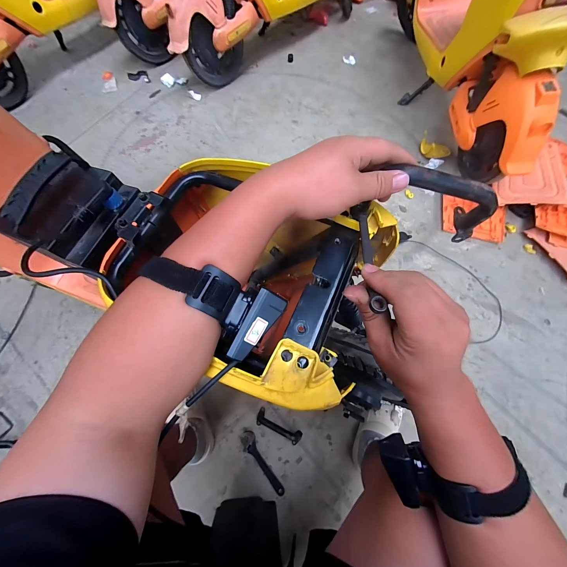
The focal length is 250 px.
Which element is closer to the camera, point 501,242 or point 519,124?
point 519,124

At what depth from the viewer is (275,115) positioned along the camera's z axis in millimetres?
1372

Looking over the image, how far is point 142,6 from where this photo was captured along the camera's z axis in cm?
132.6

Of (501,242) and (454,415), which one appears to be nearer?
(454,415)

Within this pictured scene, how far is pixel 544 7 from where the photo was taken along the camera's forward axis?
0.731 meters

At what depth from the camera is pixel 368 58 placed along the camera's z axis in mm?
1531

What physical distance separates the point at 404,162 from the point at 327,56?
6.267 ft

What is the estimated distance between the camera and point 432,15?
4.217 feet

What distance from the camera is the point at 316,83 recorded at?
149.7 cm

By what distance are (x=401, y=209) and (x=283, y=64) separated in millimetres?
1254

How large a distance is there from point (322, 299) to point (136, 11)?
6.902ft

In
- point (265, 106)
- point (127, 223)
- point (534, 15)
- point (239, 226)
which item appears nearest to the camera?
point (239, 226)

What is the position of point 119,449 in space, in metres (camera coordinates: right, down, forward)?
(-0.115, 0.116, 0.174)

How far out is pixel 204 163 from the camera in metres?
0.355

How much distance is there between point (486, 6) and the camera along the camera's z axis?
907 millimetres

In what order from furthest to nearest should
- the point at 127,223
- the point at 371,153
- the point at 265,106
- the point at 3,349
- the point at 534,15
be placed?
1. the point at 265,106
2. the point at 3,349
3. the point at 534,15
4. the point at 127,223
5. the point at 371,153

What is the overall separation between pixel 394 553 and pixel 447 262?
98.1 cm

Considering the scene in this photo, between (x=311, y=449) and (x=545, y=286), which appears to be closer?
(x=311, y=449)

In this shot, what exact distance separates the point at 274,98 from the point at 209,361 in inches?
66.06

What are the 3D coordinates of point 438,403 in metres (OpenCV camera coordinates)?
(0.133, 0.102, 0.211)

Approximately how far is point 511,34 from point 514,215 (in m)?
0.655

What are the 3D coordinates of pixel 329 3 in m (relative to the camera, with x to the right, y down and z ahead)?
(0.342, -2.075, 1.829)

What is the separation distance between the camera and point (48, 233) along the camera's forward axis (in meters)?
0.384
